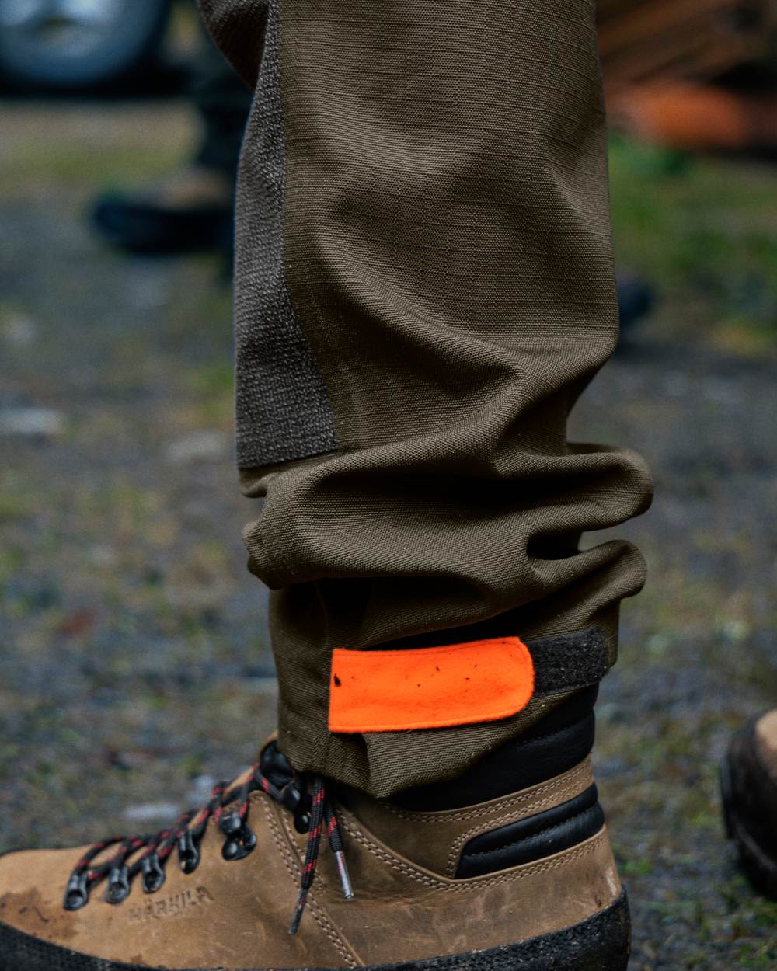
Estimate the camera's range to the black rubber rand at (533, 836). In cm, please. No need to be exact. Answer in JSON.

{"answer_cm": 71}

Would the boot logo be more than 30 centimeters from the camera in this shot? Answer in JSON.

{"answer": true}

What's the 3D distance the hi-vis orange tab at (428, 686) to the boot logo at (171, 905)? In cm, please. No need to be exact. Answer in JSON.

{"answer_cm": 16}

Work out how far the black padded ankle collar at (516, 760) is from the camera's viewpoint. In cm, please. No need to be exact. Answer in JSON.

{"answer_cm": 71}

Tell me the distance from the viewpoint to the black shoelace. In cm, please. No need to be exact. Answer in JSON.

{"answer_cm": 74}

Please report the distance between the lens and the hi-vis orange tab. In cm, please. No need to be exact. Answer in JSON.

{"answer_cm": 70}

